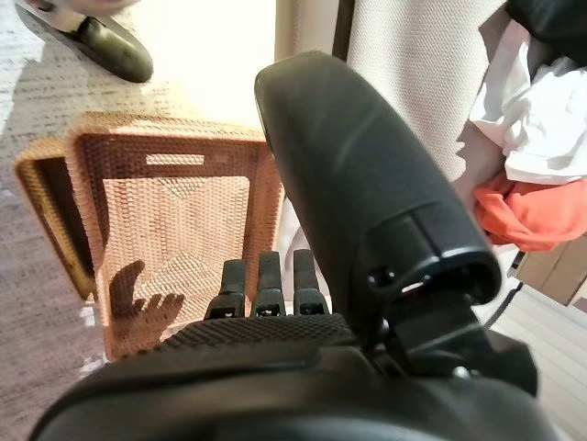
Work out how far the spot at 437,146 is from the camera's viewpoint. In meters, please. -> Roughly 0.343 m
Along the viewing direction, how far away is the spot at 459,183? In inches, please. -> Roughly 14.2 in
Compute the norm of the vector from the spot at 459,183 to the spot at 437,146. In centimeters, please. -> Roughly 5.9 cm
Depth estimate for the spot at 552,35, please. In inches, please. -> Roughly 10.6 in
